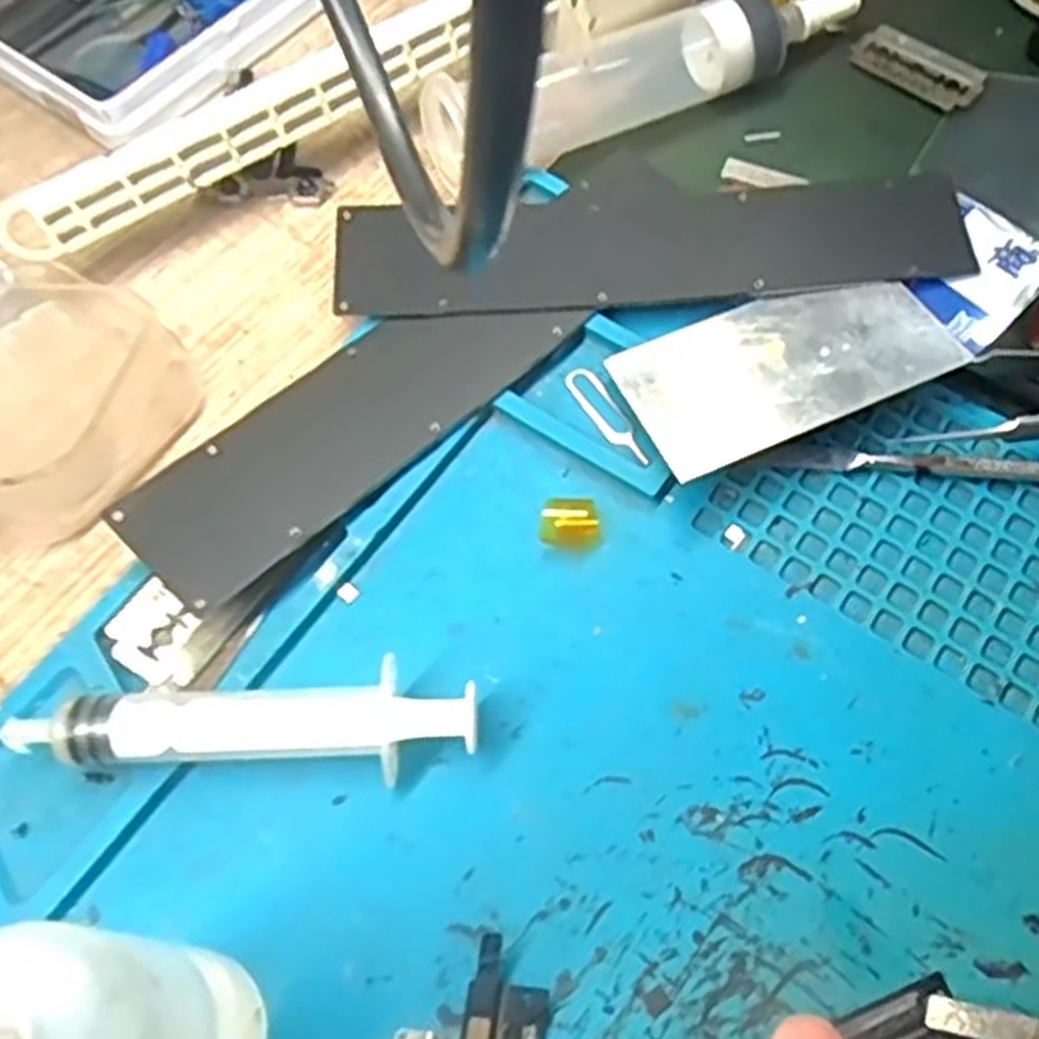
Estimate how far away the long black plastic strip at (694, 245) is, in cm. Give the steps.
Endpoints: (334, 249), (960, 206)
Physical size ≈ 16.8 cm
Size in pixels = √((960 - 334)² + (249 - 206)²) = 627 px
Focal length ≈ 990 px
Depth = focal length × physical size / size in pixels = 990 × 16.8 / 627 = 26.5 cm
